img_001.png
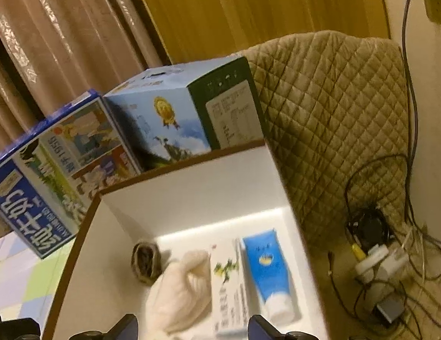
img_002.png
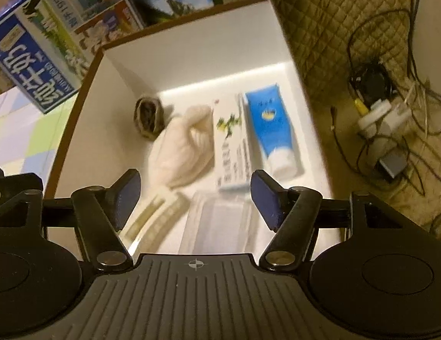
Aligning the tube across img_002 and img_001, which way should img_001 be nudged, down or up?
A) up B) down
A
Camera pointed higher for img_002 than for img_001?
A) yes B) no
B
